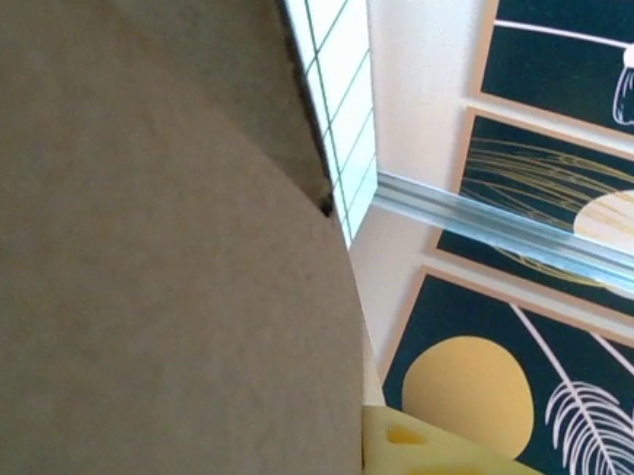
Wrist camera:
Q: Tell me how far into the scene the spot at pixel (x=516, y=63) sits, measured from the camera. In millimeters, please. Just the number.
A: 567
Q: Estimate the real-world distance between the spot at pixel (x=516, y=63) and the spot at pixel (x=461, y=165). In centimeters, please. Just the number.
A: 22.9
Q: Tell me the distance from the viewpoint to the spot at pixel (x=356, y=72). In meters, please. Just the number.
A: 0.564
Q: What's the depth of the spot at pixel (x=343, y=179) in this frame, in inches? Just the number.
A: 25.8
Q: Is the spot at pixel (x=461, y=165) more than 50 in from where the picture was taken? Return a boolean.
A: false
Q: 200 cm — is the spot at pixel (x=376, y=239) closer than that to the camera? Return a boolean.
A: true
